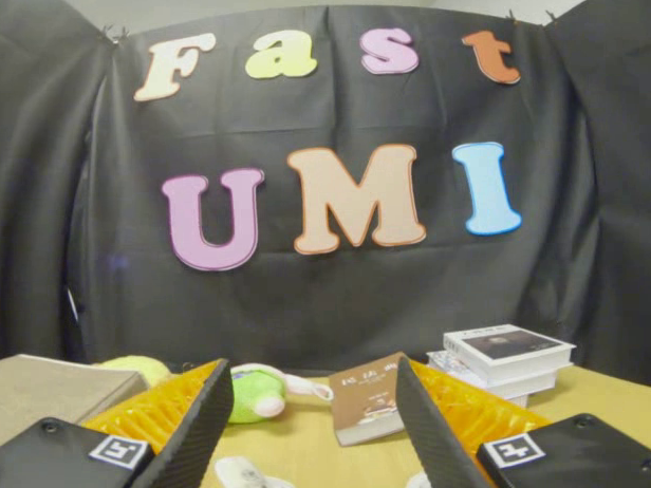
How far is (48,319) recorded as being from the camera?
2.403ft

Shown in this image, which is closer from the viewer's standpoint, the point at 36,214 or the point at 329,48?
the point at 36,214

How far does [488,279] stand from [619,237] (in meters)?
0.456

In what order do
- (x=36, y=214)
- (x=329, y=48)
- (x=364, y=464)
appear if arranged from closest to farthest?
(x=364, y=464)
(x=36, y=214)
(x=329, y=48)

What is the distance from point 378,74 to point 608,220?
2.972ft

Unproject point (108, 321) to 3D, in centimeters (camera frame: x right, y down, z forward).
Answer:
(-65.5, 27.6, 87.9)

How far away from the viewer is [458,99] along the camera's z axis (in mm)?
955

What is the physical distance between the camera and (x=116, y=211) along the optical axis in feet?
3.074

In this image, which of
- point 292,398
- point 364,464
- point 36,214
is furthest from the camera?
point 36,214

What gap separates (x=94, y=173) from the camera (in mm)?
918

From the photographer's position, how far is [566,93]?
90.1 cm

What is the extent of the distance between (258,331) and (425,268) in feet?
1.655

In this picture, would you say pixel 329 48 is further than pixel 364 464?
Yes

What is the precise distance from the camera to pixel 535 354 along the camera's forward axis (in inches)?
18.04

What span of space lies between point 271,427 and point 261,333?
0.470 meters

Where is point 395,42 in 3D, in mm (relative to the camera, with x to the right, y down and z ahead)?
(242, -788, 981)

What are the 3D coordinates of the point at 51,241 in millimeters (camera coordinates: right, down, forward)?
(-813, 1, 793)

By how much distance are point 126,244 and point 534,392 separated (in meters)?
1.086

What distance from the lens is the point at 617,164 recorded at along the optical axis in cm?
75.5

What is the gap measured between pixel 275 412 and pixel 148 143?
0.968m

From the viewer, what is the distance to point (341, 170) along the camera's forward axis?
95.1cm

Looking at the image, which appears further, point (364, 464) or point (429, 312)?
point (429, 312)

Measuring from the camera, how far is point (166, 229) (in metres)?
0.942
